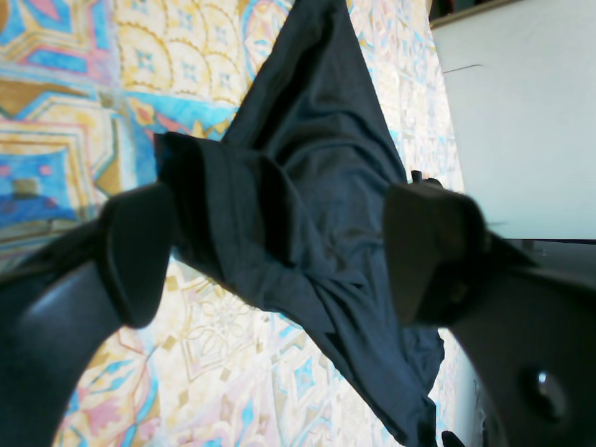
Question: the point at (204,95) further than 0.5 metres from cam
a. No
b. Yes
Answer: a

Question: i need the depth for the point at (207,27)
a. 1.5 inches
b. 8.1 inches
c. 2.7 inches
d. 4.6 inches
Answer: b

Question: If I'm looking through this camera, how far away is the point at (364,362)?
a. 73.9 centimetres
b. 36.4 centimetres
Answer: b

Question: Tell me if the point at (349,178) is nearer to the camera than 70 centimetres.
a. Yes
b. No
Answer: a

